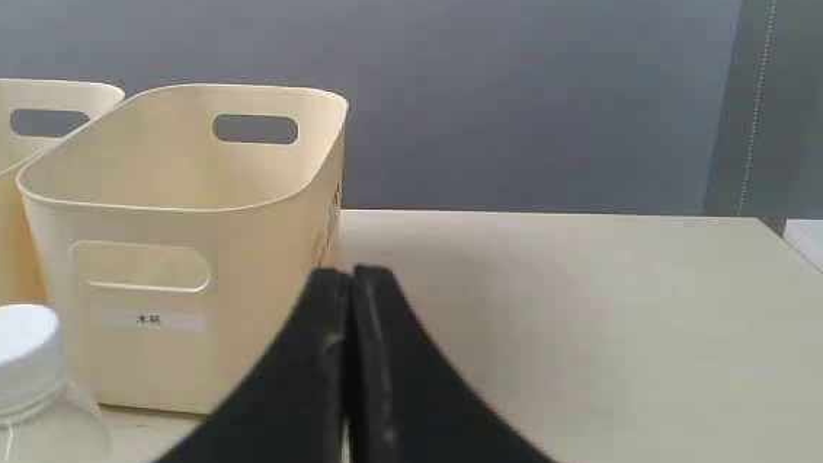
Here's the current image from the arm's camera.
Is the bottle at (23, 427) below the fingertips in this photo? yes
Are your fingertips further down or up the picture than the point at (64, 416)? up
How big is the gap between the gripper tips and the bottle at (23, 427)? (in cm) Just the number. 17.8
